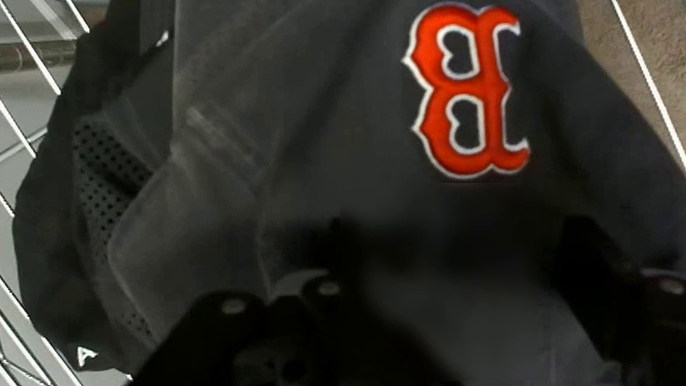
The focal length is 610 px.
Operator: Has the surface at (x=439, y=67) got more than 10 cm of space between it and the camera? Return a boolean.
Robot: True
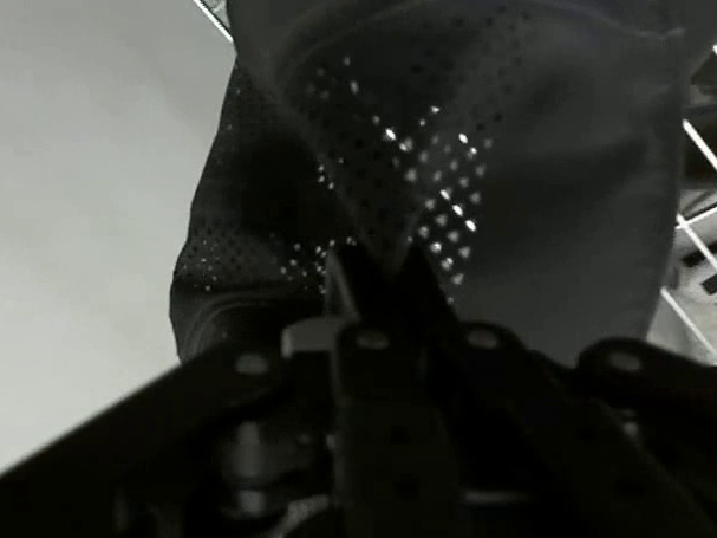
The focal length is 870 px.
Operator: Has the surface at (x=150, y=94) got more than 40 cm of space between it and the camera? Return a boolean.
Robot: True
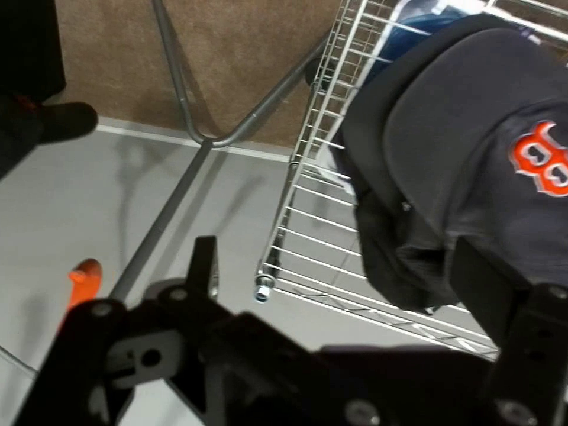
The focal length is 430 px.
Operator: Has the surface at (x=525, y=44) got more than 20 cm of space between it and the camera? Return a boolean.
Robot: True
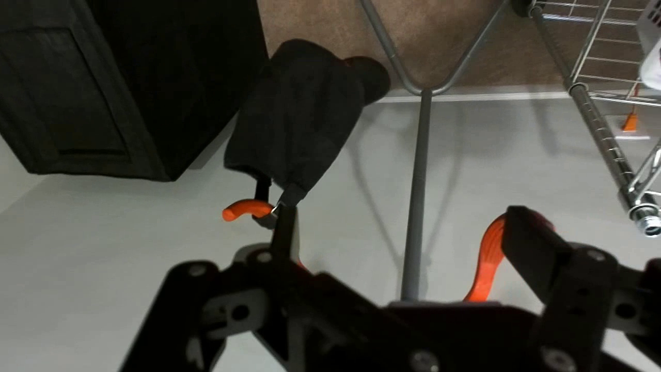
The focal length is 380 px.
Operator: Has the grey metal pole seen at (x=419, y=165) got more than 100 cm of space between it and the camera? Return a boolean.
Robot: False
